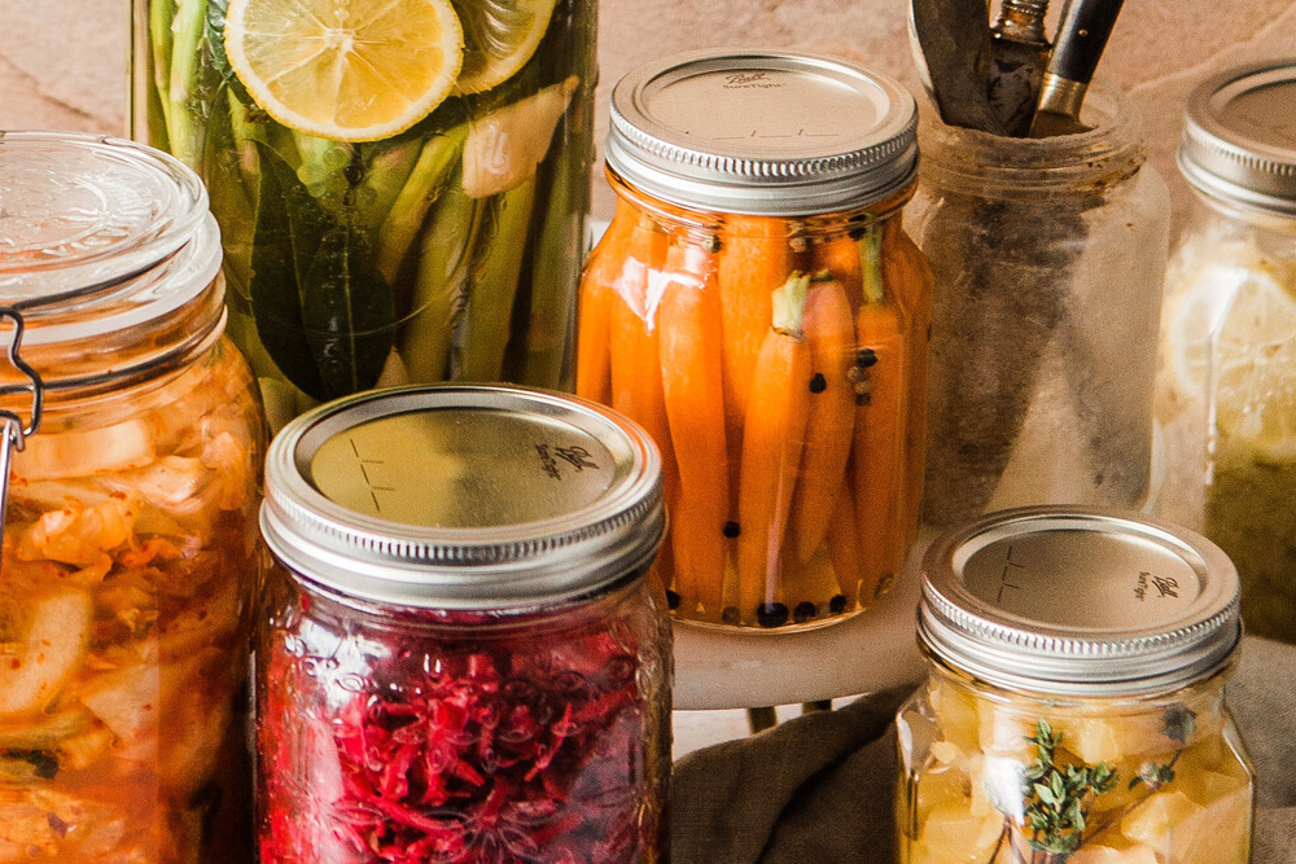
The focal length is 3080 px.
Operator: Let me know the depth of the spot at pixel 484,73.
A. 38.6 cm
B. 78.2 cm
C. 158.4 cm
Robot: B. 78.2 cm
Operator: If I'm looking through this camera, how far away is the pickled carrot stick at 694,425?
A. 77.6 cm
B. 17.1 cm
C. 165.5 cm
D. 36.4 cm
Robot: A. 77.6 cm
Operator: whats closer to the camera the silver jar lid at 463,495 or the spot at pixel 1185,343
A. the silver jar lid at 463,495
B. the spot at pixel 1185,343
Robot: A. the silver jar lid at 463,495
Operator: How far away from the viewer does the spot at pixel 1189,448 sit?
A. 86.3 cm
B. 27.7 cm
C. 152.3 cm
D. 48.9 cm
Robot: A. 86.3 cm
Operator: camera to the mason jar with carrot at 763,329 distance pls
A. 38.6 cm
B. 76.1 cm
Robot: B. 76.1 cm
